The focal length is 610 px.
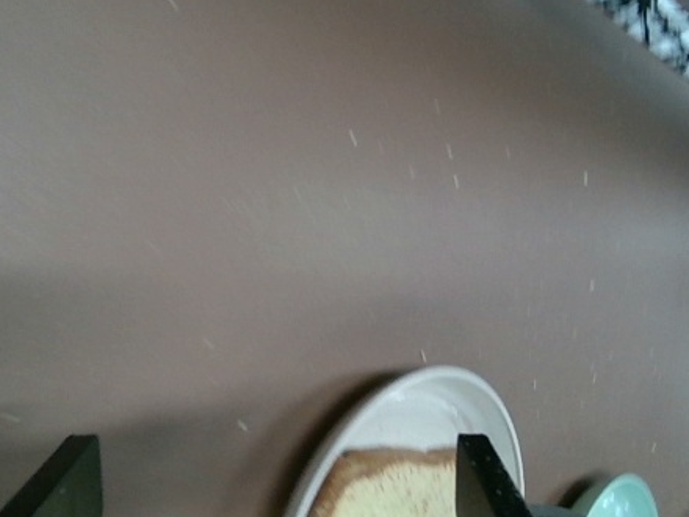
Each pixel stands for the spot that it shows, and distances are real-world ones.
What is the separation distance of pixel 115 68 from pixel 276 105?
0.078m

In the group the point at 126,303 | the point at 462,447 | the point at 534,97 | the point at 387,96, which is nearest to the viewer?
the point at 462,447

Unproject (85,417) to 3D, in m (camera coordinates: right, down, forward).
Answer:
(-0.096, 0.059, 0.224)

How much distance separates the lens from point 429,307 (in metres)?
0.364

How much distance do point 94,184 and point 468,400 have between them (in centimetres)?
25.3

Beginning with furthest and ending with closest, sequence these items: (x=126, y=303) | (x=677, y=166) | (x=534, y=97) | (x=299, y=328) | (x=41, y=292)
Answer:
(x=677, y=166) > (x=534, y=97) > (x=299, y=328) > (x=126, y=303) > (x=41, y=292)

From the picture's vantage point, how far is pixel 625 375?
56.9 cm

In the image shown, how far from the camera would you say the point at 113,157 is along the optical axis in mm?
225

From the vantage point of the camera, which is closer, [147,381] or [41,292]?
[41,292]

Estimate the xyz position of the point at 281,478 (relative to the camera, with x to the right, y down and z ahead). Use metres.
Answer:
(-0.030, 0.103, 0.291)

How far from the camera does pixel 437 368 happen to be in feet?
1.131

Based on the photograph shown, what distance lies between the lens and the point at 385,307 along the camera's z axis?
33.7 cm

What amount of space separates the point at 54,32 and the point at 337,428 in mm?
208

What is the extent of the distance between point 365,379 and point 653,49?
0.478 meters

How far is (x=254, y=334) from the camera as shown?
0.905 feet

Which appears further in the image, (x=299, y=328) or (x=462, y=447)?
(x=299, y=328)

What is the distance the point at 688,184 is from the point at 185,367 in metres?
0.622

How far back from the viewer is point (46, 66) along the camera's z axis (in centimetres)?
20.6

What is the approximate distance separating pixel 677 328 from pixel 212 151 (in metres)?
0.585

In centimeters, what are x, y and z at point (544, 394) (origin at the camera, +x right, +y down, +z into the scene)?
(14.8, 10.0, 46.3)

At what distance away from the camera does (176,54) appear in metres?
0.241

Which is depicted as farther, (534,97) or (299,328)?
(534,97)

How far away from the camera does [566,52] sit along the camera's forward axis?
1.543ft
